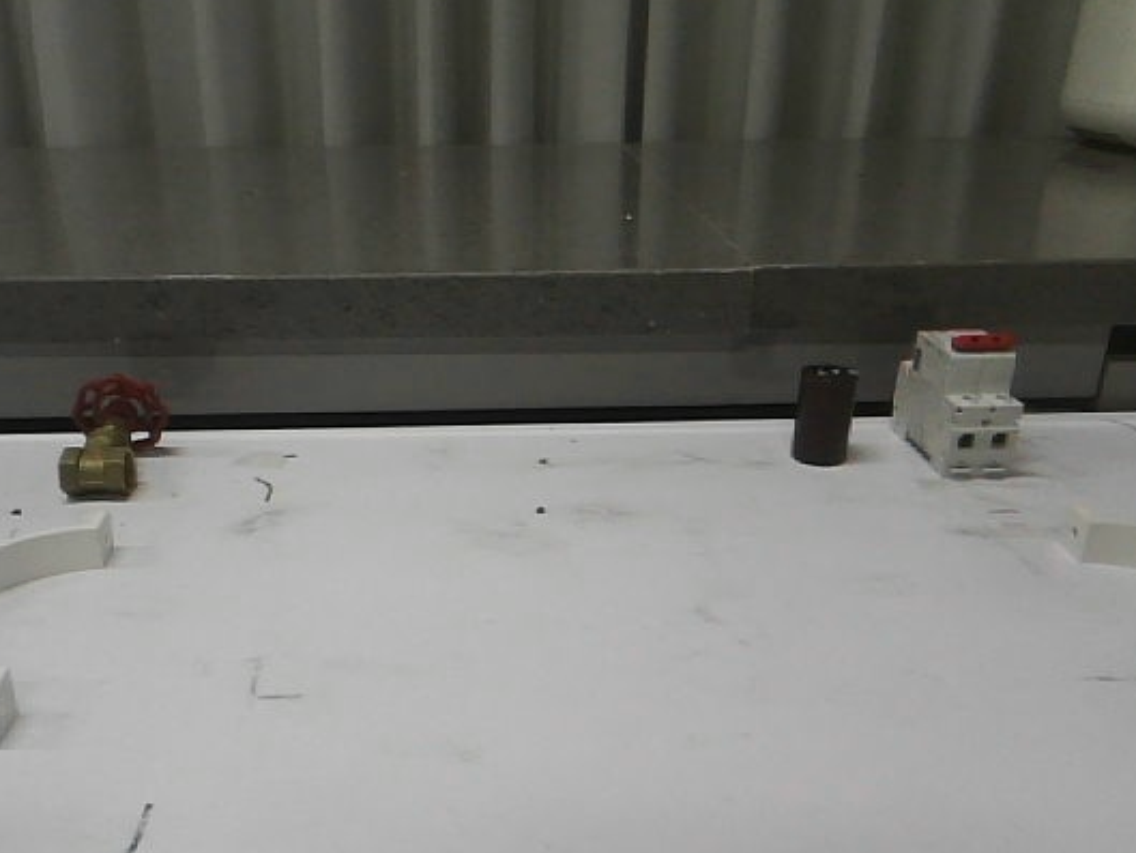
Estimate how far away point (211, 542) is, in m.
0.52
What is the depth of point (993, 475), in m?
0.57
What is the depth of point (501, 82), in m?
1.19
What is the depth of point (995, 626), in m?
0.44
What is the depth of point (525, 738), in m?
0.38
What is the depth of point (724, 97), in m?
1.26
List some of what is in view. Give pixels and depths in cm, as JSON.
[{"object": "black cylindrical capacitor", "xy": [825, 396], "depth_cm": 57.6}, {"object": "white object on countertop", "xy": [1117, 84], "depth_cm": 101.3}, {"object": "brass valve red handle", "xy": [125, 413], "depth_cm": 60.0}]
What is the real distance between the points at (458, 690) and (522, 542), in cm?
12.8
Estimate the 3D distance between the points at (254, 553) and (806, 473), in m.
0.30
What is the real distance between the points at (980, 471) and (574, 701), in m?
0.30
